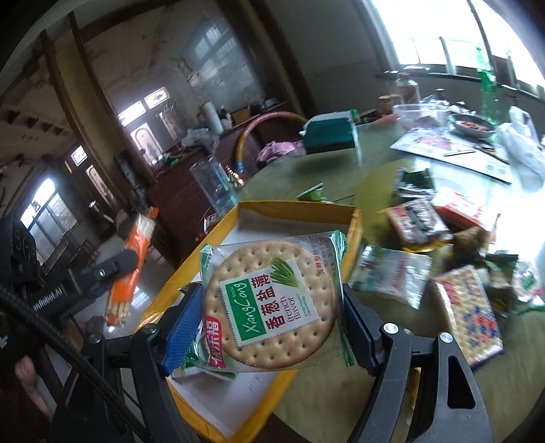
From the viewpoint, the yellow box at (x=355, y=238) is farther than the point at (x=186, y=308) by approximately 15.3cm.
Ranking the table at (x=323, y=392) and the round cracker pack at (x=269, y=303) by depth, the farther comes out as the table.
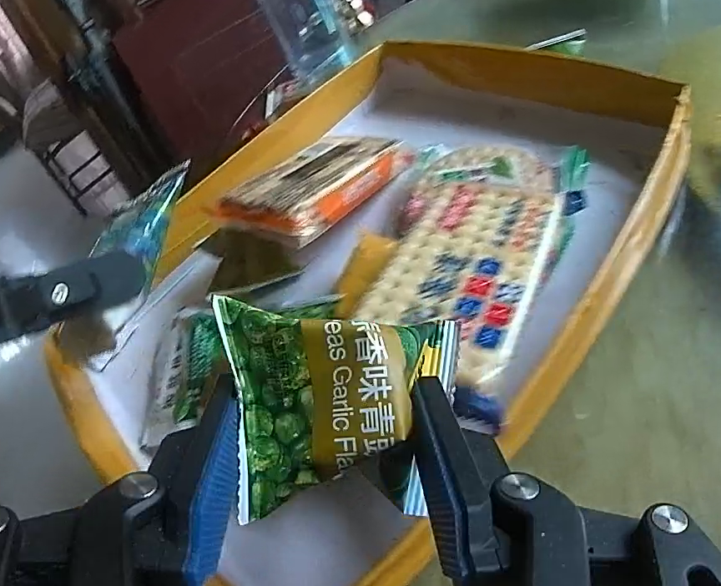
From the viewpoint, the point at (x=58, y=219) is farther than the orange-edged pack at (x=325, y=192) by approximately 206.8cm.
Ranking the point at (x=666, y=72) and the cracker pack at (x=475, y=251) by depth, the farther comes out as the point at (x=666, y=72).
